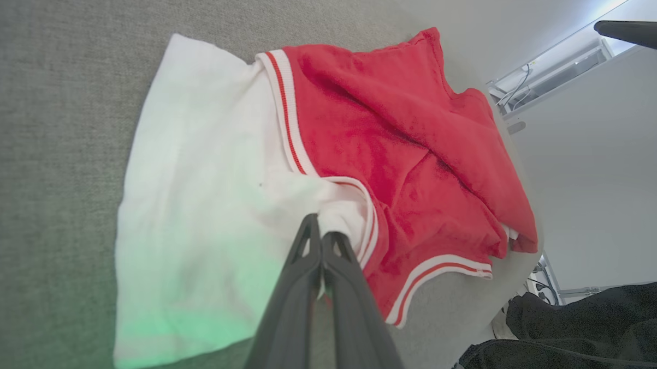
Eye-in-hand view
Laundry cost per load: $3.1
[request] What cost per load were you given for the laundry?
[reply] The laundry cost I was given is $3.1 per load.
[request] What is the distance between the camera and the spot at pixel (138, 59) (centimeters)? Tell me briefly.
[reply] Roughly 12.5cm.
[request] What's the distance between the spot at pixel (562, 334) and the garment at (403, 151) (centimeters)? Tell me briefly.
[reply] Straight line: 81.9cm.
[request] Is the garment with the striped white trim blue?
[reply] No, the garment with the striped white trim is red.
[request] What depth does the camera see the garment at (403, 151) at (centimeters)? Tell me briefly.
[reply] Around 22.1cm.
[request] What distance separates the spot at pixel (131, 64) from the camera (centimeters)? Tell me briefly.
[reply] Somewhere near 12.2cm.
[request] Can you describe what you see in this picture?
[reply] My dark gripper is over a red garment with striped white trim and a white cloth lying on a grey surface, with some dark fabric off to the right.
